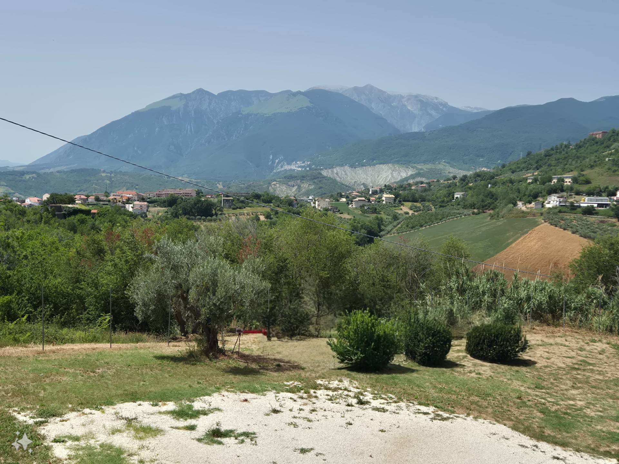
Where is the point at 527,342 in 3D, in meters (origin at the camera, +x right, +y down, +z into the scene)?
(9.26, 4.68, 20.39)

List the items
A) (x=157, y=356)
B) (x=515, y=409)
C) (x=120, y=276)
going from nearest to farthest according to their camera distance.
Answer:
(x=515, y=409)
(x=157, y=356)
(x=120, y=276)

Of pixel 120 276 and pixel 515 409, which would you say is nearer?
pixel 515 409

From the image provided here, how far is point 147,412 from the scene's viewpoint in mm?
11289

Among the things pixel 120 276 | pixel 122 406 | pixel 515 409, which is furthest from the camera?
pixel 120 276

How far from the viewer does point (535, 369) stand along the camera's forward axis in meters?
19.1

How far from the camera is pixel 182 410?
11.6m

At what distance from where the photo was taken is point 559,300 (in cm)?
2870

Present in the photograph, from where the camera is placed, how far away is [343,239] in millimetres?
34688

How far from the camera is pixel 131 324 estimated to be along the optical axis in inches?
1066

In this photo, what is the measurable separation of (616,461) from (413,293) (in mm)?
25845

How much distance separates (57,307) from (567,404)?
25.3 meters

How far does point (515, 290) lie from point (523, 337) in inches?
384

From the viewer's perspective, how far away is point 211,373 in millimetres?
15727

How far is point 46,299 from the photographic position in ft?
86.7

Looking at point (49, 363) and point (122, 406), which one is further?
point (49, 363)

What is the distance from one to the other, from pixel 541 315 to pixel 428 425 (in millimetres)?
20160

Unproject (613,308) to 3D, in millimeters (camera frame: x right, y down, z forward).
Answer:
(17502, 4397, 27656)

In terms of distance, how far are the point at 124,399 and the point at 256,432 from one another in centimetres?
363

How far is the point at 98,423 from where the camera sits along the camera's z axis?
1027 cm

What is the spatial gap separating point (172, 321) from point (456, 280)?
17.8m

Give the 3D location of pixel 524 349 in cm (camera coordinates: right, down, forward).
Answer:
(901, 495, 2014)

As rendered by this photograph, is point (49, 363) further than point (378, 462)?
Yes
